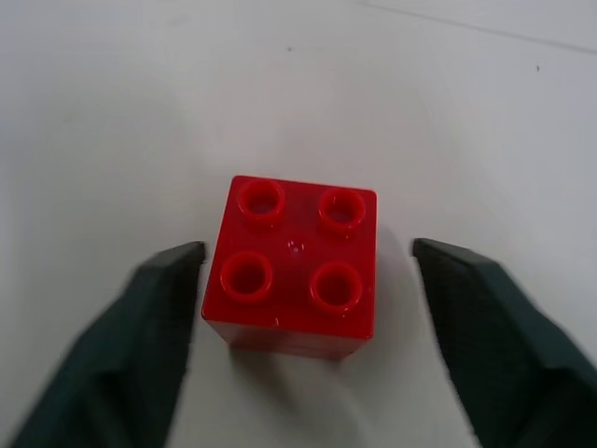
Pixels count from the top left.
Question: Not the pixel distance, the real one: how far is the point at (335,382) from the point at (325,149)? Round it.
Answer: 3 inches

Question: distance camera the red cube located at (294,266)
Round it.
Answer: 3 inches

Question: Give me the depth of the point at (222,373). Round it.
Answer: 4 inches

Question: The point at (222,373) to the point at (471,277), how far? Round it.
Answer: 3 inches

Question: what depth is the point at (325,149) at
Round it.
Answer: 5 inches

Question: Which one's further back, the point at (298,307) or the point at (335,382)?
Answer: the point at (335,382)

